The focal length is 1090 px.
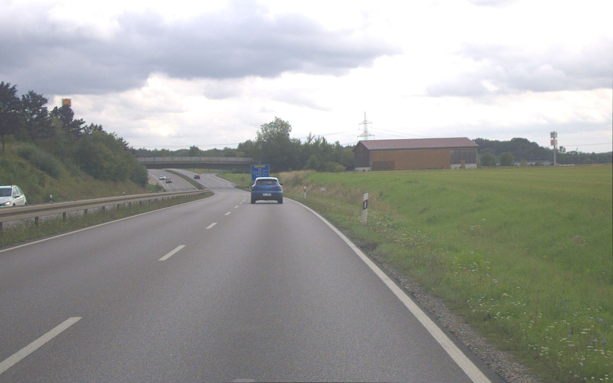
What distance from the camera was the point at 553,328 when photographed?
34.5 ft

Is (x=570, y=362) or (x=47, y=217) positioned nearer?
(x=570, y=362)

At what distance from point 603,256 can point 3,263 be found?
10.4m

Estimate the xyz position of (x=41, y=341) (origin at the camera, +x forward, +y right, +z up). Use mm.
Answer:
(9873, -2371, -1379)

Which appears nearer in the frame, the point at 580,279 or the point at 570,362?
the point at 570,362

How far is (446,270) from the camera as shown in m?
16.5

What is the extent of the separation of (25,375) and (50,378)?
0.75ft

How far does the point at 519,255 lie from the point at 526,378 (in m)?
13.6

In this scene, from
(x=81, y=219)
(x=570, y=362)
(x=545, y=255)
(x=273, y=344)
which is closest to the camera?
(x=570, y=362)

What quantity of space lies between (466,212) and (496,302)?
23.6 metres

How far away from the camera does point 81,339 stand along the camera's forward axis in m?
10.1

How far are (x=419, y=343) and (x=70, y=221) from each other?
928 inches

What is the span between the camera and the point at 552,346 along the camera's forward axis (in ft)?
31.0

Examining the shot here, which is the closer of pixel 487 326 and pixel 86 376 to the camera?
pixel 86 376

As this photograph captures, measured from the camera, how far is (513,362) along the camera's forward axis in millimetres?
9135

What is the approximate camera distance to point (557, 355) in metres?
8.81

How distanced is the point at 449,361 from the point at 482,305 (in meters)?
3.55

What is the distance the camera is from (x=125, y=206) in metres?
43.9

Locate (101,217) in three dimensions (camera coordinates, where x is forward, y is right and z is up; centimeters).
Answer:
(3623, -674, -98)

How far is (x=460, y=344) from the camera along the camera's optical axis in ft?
32.1

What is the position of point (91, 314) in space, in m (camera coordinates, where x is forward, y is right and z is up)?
(11.80, -2.30, -1.36)

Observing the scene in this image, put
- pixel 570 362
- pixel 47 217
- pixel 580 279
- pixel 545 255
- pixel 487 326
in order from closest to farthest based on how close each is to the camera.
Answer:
pixel 570 362
pixel 487 326
pixel 580 279
pixel 545 255
pixel 47 217

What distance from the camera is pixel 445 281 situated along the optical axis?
47.8ft
